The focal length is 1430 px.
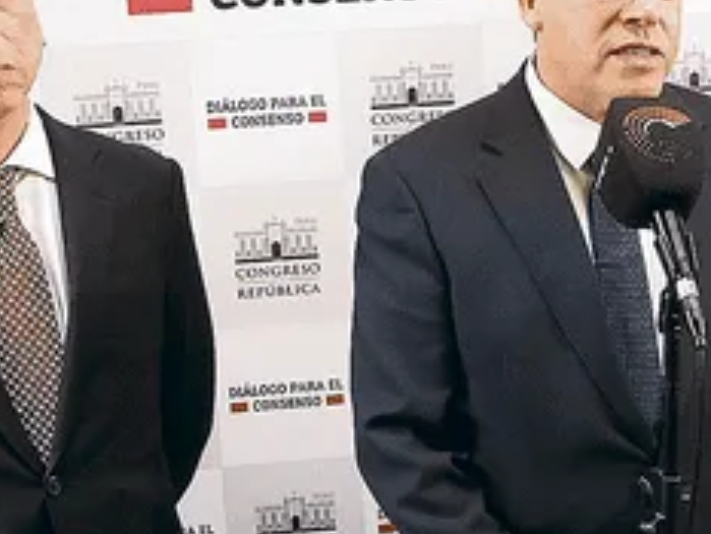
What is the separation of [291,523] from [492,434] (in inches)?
61.5

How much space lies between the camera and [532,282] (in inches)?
73.1

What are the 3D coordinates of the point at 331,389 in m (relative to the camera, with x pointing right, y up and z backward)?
(-0.06, -0.29, -3.35)

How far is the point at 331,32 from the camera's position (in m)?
3.25

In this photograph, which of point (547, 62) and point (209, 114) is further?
point (209, 114)

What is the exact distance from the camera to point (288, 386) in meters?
3.34

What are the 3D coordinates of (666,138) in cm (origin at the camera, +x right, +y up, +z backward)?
(33, 13, -151)

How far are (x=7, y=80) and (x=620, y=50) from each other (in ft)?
2.63

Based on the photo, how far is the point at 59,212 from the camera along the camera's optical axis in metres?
1.96

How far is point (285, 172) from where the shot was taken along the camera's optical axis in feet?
10.8

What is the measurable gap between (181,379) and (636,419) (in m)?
0.71

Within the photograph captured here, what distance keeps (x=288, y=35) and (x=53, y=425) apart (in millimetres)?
1542

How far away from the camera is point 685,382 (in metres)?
1.56

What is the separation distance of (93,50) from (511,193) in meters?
1.58

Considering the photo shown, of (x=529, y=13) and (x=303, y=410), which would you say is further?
(x=303, y=410)

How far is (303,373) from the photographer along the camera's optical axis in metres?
3.34

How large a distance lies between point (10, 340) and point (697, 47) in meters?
1.99

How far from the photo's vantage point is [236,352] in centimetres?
333

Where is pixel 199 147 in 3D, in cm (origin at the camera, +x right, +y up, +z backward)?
(-35, 27, -326)

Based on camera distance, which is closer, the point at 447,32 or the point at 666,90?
the point at 666,90

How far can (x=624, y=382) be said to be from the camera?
1.84 metres
